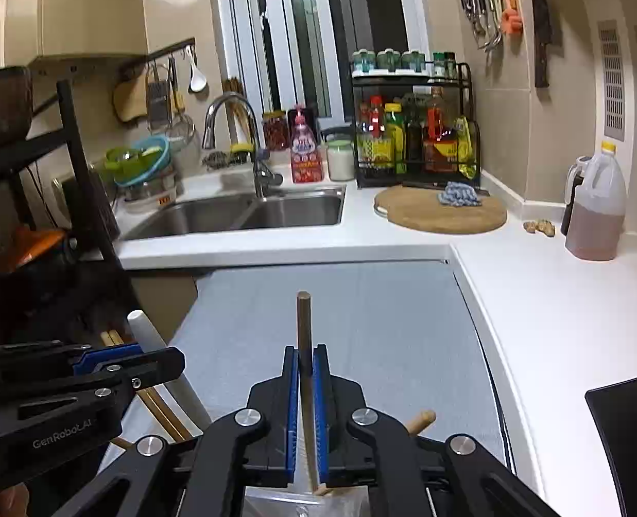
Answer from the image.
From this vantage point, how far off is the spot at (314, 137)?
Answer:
Around 1.080m.
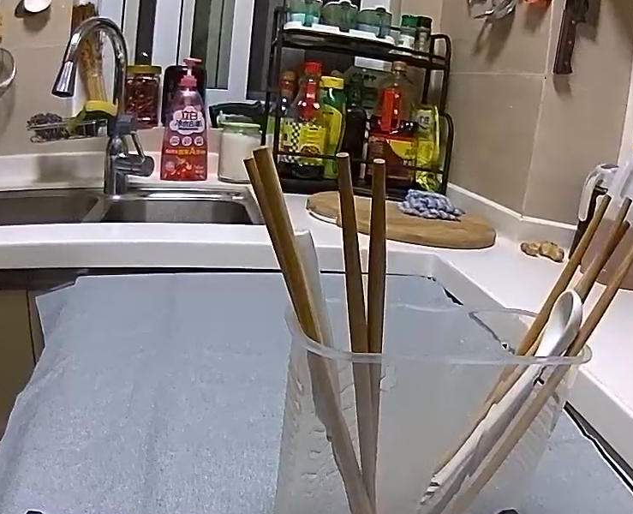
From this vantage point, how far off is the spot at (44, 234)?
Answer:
Around 0.680m.
